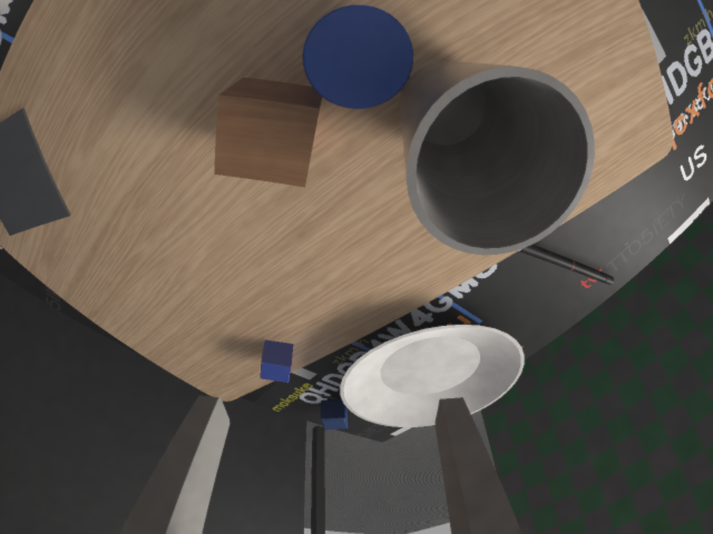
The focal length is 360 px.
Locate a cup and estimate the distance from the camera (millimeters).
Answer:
(492, 154), 155 millimeters

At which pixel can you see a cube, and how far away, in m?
[276,361], 0.260 m

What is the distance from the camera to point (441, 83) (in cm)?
9.9

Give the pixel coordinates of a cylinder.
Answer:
[358, 57]

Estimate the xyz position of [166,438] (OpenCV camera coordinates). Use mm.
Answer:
(-264, 239, 416)

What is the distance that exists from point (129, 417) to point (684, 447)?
0.755 metres

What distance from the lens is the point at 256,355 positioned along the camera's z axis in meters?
0.286

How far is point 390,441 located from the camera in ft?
6.433

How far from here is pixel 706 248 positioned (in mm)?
380

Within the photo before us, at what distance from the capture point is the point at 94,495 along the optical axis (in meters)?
0.295

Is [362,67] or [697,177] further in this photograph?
[697,177]

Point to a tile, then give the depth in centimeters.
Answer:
(26, 179), 16.7 centimeters

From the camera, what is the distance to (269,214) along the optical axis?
202 millimetres

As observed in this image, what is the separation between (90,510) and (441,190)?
0.496 metres

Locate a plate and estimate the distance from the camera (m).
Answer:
[431, 374], 0.307 m

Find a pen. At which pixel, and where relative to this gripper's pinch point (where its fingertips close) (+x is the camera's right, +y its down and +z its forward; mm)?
(567, 264), offset (157, -43, 133)

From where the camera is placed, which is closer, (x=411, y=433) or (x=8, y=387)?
(x=8, y=387)

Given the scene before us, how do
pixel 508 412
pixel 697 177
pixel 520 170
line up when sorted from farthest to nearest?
pixel 508 412 > pixel 697 177 > pixel 520 170

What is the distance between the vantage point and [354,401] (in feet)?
0.990

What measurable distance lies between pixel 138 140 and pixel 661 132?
1.057 ft

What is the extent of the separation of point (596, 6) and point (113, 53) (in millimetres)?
252

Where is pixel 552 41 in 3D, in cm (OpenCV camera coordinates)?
(10.0, -11.5, 14.1)

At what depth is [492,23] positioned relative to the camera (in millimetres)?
138
